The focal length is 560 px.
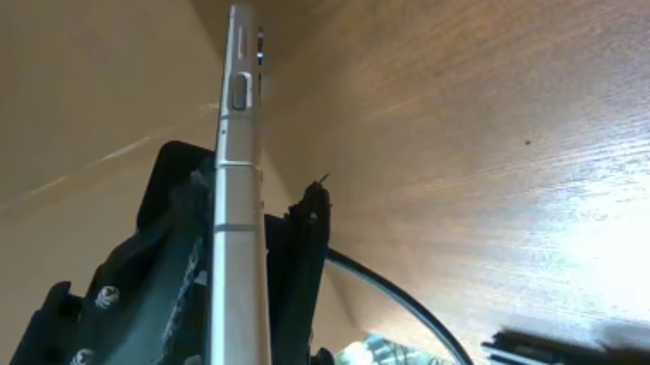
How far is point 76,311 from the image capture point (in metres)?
0.177

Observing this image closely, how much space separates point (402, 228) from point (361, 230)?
97 millimetres

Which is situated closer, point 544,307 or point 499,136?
point 499,136

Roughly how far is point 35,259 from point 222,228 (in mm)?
735

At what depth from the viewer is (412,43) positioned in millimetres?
432

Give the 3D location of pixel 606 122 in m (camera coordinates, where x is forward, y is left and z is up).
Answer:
(0.326, -0.151, 0.033)

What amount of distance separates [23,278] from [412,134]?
0.559 meters

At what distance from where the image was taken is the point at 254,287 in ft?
0.281

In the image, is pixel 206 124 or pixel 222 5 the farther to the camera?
pixel 206 124

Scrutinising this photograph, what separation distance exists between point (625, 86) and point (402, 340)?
19.03 inches

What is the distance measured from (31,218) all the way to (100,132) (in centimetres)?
15.1

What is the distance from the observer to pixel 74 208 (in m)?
0.736

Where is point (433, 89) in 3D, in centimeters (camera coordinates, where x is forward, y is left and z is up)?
(43.6, -8.0, 7.0)

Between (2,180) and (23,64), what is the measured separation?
0.540ft

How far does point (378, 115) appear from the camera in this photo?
518 mm

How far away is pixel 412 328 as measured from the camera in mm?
674

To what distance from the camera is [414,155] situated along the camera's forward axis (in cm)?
49.9

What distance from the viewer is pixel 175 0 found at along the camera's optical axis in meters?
0.796

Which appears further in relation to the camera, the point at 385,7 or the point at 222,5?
the point at 222,5

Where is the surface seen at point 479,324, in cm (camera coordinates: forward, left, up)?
(54.1, -14.1, -13.2)

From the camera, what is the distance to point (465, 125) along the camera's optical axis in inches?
16.71

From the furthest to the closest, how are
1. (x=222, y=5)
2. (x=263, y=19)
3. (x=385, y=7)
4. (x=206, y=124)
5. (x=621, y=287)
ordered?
(x=206, y=124) → (x=222, y=5) → (x=263, y=19) → (x=385, y=7) → (x=621, y=287)

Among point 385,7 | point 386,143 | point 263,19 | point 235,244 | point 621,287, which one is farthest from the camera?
point 263,19
